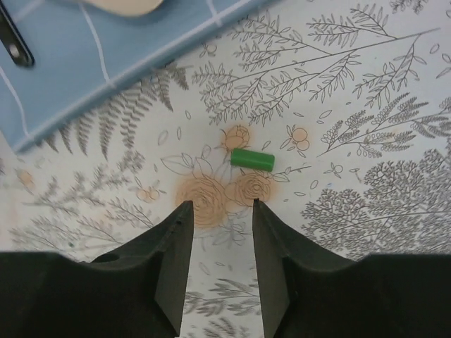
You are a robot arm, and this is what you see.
<question>The gripper must shift which way to line up with the green cap near (246, 158), left or right?
A. right
B. left</question>
<answer>A</answer>
<question>What forward distance along the tool axis separates the fingertips from the green cap near (246, 158)?
A. 0.026 m
B. 0.189 m
C. 0.051 m
D. 0.098 m</question>
<answer>C</answer>
